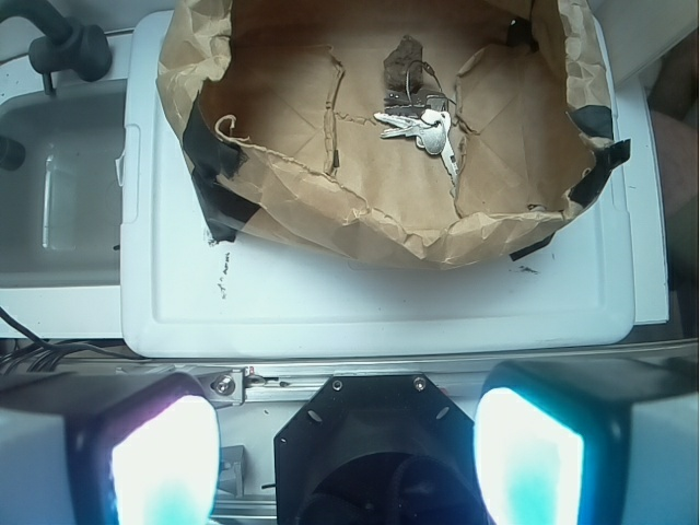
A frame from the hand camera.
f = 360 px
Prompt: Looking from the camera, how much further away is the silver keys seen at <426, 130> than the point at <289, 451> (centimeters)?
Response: 5.0 cm

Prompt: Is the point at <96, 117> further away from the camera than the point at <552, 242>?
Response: Yes

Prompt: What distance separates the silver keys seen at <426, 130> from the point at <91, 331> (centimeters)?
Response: 32.5 cm

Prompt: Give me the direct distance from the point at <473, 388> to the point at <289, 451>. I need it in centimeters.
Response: 14.5 cm

